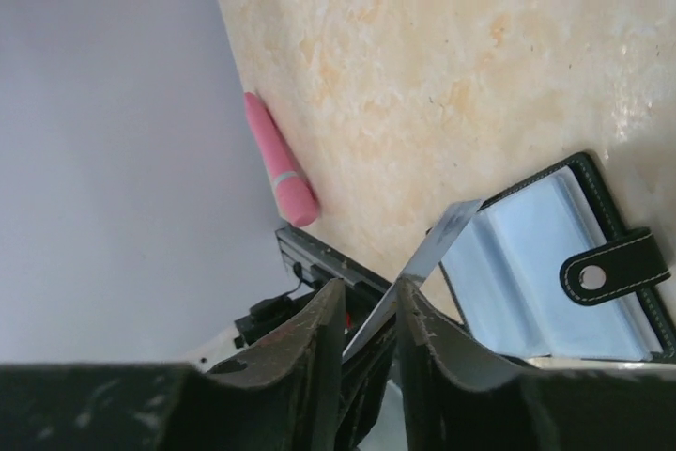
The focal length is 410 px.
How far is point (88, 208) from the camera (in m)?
0.654
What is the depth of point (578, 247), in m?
0.197
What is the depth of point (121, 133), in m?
0.658
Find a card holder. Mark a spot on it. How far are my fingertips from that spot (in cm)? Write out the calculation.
Where the fingertips would meet: pixel (370, 284), depth: about 14.9 cm
Card holder: pixel (520, 272), depth: about 23.9 cm
Forward = object depth - fingertip depth = 23.9 - 14.9 = 9.0 cm
Right of the fingertips: about 8.6 cm
Down from the fingertips: about 0.6 cm
Total distance = sqrt(forward^2 + right^2 + down^2) = sqrt(9.0^2 + 8.6^2 + 0.6^2) = 12.5 cm
